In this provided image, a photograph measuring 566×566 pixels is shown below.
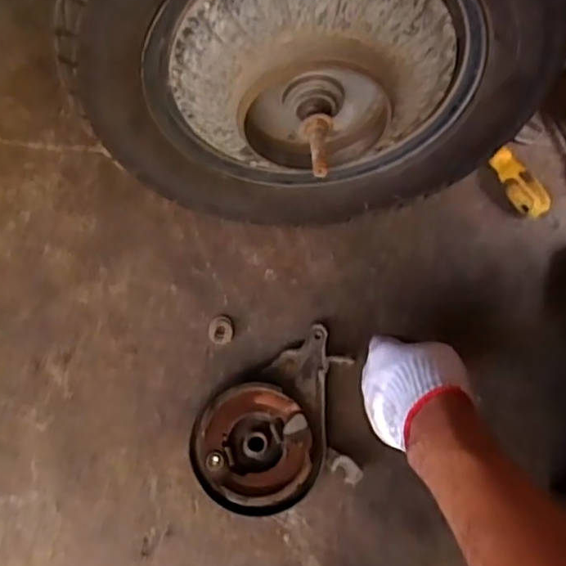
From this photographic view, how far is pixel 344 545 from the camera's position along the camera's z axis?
1.816ft

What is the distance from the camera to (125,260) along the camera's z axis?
25.79 inches

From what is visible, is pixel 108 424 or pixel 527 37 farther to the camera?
pixel 108 424

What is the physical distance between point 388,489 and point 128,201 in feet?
1.354

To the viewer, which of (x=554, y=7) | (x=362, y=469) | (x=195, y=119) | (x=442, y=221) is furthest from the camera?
(x=442, y=221)

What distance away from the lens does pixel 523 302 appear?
643mm

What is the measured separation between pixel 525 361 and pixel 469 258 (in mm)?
124

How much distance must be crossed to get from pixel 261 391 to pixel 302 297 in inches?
4.69

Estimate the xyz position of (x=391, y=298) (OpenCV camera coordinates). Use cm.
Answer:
(11.5, 1.5, 65.0)

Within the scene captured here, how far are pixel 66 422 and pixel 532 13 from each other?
1.718 ft

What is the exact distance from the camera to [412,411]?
43.9 centimetres

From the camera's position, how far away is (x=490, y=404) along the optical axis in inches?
23.87

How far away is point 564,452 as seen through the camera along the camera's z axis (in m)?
0.587

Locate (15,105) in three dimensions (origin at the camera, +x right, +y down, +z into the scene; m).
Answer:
(-0.337, -0.224, 0.736)

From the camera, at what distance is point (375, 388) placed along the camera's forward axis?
1.603 ft

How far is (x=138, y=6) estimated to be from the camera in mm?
399

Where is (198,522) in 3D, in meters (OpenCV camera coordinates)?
(-0.077, 0.216, 0.552)

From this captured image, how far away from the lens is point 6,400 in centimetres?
58.8

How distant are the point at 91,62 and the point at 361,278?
355mm

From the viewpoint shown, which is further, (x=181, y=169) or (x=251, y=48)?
(x=181, y=169)

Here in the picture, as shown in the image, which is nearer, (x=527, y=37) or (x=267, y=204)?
(x=527, y=37)

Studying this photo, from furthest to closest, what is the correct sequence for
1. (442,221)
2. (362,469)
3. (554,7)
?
(442,221) → (362,469) → (554,7)

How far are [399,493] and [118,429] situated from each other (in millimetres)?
270
